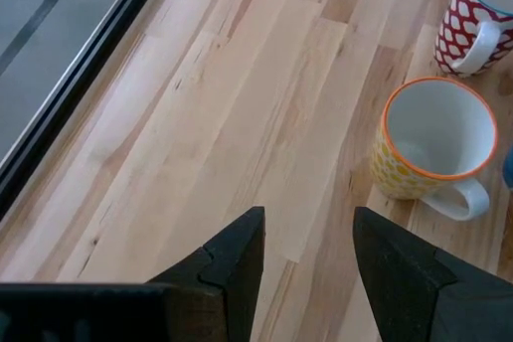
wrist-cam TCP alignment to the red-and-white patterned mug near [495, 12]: Right 6.7 in, up 3.4 in
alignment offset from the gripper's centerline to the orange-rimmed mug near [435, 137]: Right 5.3 in, down 0.9 in
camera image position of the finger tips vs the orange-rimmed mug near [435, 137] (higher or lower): Lower
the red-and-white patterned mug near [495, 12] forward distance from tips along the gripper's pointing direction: 8.1 in
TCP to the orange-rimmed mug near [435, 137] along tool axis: 7.9 in
